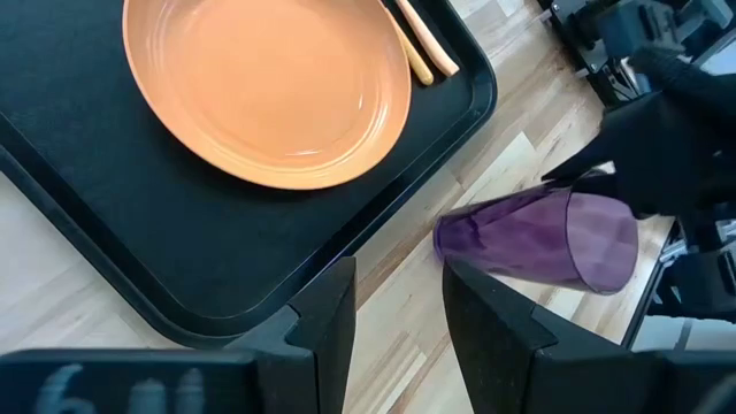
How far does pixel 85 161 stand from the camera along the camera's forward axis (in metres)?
0.270

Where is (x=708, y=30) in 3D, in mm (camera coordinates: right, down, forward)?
(1315, -699, 1437)

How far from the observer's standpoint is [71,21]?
0.930 feet

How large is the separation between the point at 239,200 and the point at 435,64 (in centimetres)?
27.9

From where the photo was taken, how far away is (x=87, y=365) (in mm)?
35

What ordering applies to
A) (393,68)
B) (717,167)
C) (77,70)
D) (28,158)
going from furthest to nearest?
(393,68), (77,70), (28,158), (717,167)

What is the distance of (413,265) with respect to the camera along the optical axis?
1.261ft

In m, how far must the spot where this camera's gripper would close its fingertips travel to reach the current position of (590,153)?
0.202

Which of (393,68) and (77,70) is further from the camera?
(393,68)

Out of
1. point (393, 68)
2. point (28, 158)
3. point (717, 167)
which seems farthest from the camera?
point (393, 68)

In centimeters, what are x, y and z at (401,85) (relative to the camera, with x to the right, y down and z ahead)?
(3.2, -12.7, 38.0)

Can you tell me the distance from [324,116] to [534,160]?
30.2 centimetres

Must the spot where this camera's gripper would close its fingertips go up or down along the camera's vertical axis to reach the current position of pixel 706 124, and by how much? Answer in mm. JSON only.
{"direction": "up", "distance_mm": 58}

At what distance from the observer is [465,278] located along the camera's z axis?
0.293 ft

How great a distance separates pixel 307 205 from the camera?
342 mm

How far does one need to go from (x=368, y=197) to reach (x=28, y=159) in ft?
0.860

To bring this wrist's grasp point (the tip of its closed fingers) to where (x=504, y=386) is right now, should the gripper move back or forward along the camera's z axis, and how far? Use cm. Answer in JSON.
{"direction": "back", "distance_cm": 3.9}

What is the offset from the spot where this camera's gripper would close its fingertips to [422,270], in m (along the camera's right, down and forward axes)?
(0.044, 0.044, 0.278)

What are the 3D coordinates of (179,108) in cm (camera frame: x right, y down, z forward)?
(-14.9, -7.9, 28.9)

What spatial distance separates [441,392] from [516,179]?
0.898 feet

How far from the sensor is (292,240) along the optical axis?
12.97 inches

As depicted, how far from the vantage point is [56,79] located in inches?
10.70

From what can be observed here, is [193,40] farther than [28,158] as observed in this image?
Yes

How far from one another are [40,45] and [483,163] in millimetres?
429

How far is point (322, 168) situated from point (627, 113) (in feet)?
0.750

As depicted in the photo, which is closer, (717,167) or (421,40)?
(717,167)

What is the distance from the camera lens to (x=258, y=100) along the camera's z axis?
33.2cm
